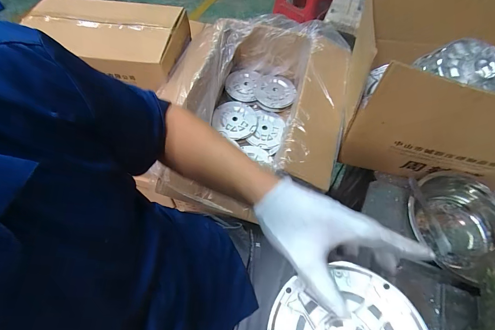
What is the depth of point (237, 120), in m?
0.874
